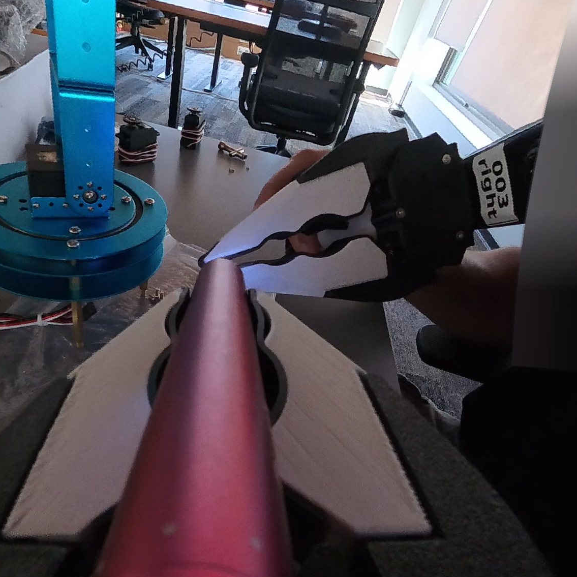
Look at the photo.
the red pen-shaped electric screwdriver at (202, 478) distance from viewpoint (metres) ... 0.05
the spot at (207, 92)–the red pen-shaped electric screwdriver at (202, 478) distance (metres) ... 4.39
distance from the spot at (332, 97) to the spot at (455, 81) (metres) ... 2.54
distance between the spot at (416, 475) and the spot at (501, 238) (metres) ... 2.73
